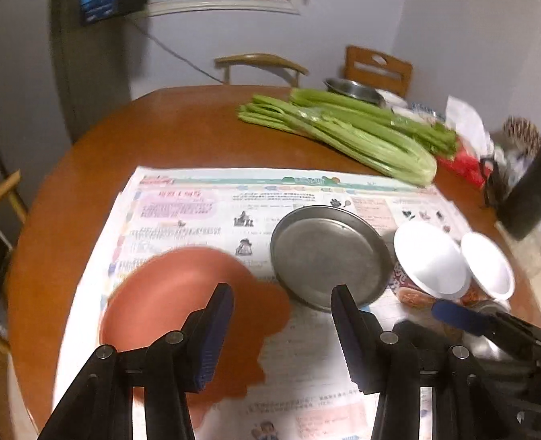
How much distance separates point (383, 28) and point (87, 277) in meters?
1.711

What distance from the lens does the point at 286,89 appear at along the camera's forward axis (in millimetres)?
659

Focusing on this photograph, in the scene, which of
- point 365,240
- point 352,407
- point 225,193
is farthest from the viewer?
point 225,193

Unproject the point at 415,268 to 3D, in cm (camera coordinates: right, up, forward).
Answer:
(18.6, -6.2, 27.6)

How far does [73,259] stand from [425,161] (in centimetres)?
55.6

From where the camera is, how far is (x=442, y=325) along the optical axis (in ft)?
0.733

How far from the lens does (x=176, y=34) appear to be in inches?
37.73

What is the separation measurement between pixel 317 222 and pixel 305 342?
15.1 centimetres

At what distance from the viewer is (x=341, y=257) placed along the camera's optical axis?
0.279 meters

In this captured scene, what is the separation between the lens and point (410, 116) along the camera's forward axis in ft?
1.699

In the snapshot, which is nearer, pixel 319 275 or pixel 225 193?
pixel 319 275

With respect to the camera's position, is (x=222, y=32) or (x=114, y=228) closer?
(x=114, y=228)

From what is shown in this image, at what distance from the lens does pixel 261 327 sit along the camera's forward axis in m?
0.185

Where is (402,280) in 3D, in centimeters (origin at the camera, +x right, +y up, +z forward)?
(13.8, -6.3, 22.8)

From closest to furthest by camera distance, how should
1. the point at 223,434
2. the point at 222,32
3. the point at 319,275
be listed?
the point at 223,434
the point at 319,275
the point at 222,32

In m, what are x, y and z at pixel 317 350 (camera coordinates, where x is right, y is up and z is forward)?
(0.042, -0.121, 0.205)

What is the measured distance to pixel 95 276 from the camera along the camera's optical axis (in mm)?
225

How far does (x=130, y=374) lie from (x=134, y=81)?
1.499 meters

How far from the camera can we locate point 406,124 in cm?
42.7

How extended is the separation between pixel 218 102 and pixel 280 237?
1.402ft

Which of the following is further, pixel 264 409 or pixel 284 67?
pixel 284 67

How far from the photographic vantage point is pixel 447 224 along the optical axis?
0.344 metres

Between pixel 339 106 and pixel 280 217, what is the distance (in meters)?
0.351
